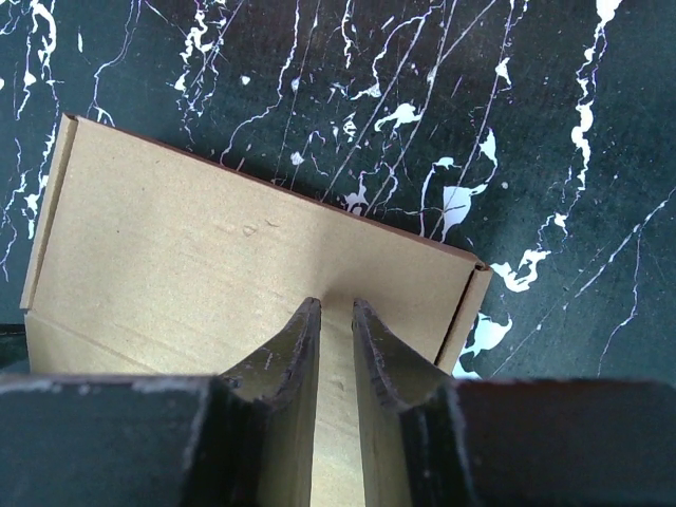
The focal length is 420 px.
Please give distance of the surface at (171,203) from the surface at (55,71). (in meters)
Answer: 0.14 m
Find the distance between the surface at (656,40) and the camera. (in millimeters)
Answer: 169 mm
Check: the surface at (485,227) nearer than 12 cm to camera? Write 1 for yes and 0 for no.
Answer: 0
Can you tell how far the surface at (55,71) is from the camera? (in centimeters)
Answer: 23 cm
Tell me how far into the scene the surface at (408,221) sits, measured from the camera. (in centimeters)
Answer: 20 cm
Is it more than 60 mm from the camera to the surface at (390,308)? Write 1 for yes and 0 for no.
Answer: 1
